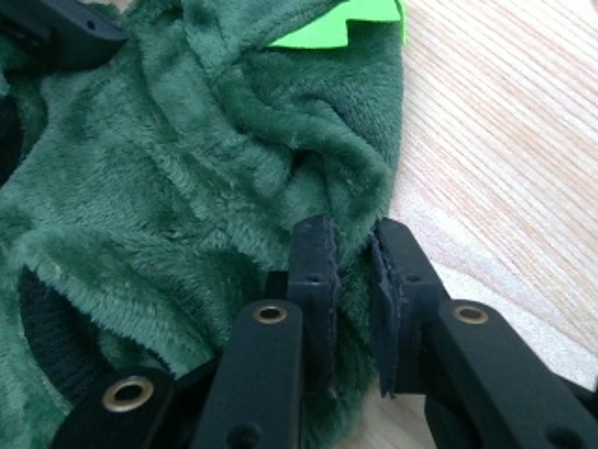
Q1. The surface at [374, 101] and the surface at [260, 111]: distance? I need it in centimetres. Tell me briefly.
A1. A straight line from the surface at [374, 101] to the surface at [260, 111] would be 2.9cm long.

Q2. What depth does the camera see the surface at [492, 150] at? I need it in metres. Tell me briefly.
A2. The range from the camera to the surface at [492, 150] is 0.122m.

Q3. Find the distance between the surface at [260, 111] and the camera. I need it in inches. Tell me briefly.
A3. The depth of the surface at [260, 111] is 4.1in.

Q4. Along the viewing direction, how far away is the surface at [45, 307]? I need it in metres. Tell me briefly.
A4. The estimated depth of the surface at [45, 307] from the camera is 0.080m.

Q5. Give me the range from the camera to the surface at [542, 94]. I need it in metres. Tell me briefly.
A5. The surface at [542, 94] has a depth from the camera of 0.127m.

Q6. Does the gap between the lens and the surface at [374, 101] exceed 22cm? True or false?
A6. false

